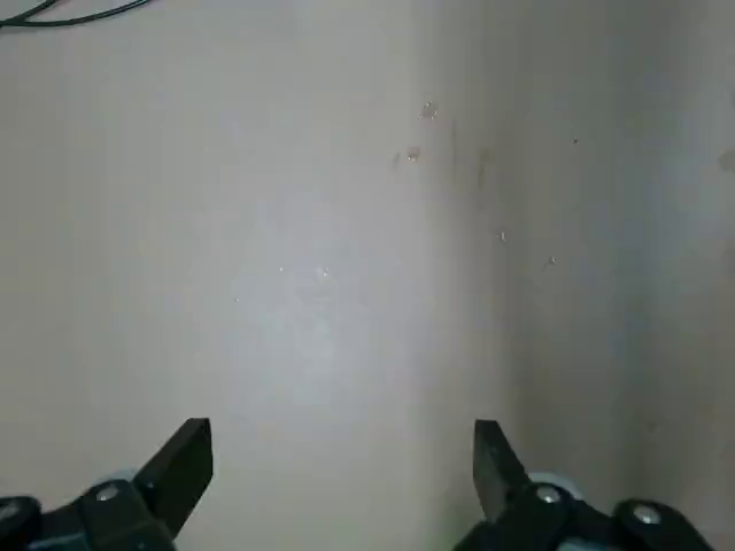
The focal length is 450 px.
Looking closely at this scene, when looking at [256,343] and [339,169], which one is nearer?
[339,169]

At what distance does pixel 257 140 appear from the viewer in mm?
549

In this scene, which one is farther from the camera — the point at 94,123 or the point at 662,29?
the point at 94,123

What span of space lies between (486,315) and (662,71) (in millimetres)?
347

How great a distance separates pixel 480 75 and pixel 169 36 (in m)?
0.373

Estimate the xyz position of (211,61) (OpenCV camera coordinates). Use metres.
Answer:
(-0.189, -0.265, 0.532)

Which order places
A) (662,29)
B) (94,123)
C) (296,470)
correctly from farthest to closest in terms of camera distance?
(296,470) > (94,123) > (662,29)

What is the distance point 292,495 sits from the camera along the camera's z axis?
25.92 inches

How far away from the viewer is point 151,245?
0.586m

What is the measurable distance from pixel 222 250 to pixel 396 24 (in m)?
0.348

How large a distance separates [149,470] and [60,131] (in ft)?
2.007

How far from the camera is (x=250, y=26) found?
1.711ft

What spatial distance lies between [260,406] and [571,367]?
1.410ft

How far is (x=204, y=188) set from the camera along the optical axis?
565mm

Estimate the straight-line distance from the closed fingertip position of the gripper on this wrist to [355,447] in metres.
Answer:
0.513

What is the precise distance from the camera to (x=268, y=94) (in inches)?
21.12

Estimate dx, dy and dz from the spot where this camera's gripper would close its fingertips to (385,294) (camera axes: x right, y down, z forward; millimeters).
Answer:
(29, -34, 427)

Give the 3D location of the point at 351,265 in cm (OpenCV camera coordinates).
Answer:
(-2.3, -2.1, 57.7)

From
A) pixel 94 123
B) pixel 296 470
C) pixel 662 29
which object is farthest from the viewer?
pixel 296 470

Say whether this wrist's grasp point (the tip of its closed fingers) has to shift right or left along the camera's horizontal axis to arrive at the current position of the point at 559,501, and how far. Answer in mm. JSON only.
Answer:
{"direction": "right", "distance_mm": 48}

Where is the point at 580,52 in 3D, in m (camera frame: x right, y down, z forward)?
(0.243, -0.264, 0.507)

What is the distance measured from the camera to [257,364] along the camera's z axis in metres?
0.615

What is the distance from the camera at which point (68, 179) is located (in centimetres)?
57.2

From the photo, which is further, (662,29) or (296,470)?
(296,470)

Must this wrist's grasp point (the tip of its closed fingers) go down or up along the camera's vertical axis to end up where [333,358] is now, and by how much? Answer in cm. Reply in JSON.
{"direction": "down", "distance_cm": 5.4}

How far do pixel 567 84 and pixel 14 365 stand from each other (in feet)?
2.723

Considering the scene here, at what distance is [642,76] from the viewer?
1.669ft
